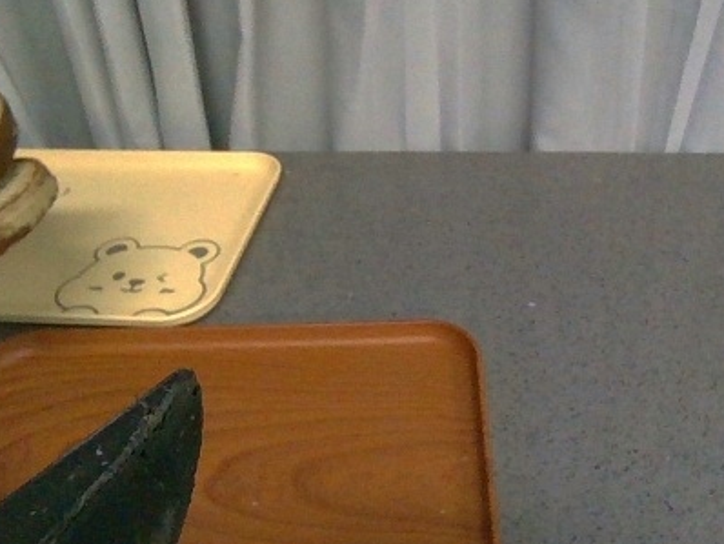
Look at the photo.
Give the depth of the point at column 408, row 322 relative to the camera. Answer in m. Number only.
0.461
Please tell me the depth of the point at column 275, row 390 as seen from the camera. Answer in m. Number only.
0.437
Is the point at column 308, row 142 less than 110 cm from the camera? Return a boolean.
True
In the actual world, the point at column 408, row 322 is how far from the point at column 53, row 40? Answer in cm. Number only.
43.6
